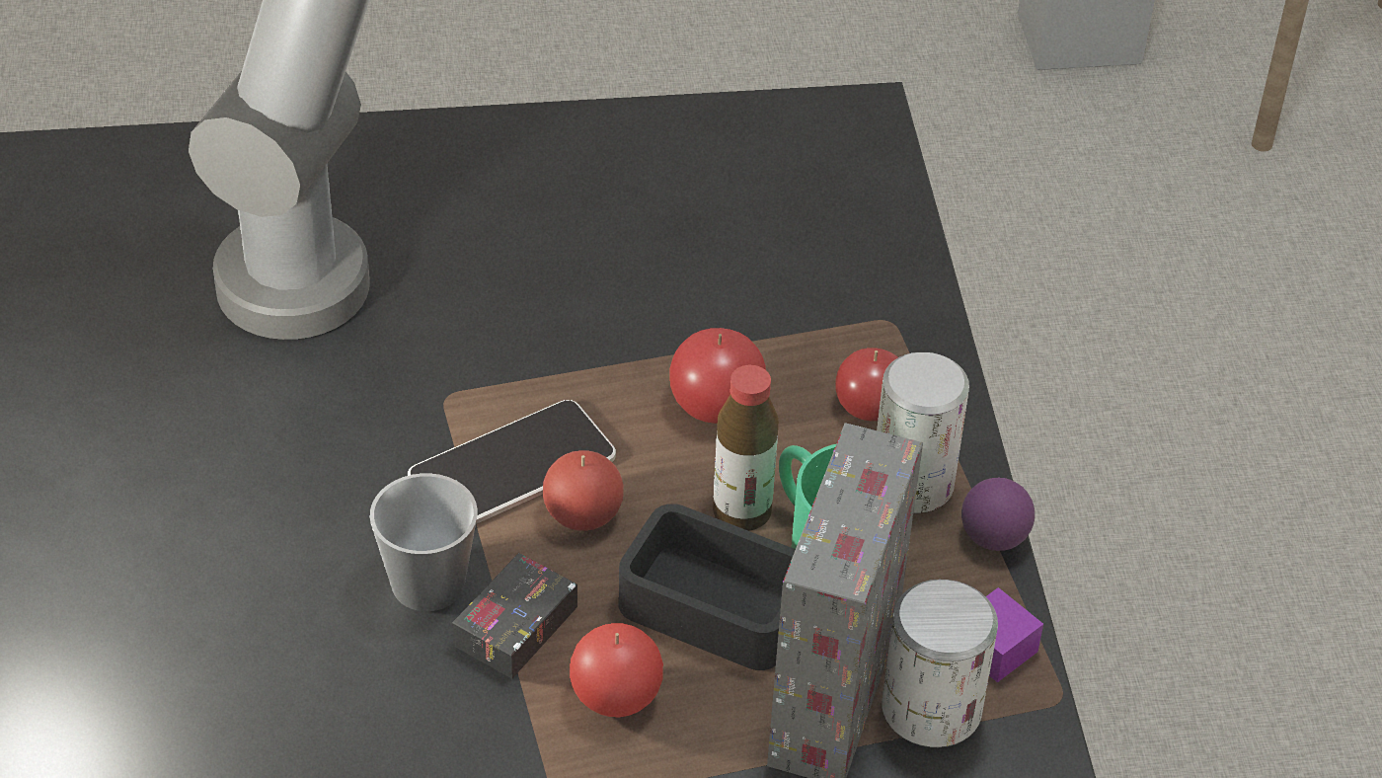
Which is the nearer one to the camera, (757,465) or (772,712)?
(772,712)

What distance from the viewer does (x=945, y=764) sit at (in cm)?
190.3

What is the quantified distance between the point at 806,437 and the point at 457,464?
282 millimetres

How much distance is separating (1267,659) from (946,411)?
102.2 cm

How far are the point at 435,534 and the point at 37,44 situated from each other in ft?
5.801

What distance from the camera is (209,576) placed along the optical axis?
78.93 inches

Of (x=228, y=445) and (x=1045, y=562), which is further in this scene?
(x=1045, y=562)

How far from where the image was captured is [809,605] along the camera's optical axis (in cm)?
175.5

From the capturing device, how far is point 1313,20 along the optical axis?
3.653 metres

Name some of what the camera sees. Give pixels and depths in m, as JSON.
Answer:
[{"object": "tray", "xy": [706, 584], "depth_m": 2.009}, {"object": "can", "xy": [927, 417], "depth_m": 1.984}]

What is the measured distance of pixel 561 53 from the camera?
11.657 feet

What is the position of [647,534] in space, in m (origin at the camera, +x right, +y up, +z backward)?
(-0.033, -0.110, -1.987)

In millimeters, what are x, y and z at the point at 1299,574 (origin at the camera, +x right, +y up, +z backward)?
(684, -208, -2951)

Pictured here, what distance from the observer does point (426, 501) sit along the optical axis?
1.988m

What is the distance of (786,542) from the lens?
2.045 meters

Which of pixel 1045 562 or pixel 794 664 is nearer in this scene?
pixel 794 664

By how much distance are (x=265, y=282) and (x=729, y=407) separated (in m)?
0.442

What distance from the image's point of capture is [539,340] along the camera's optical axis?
7.191 ft
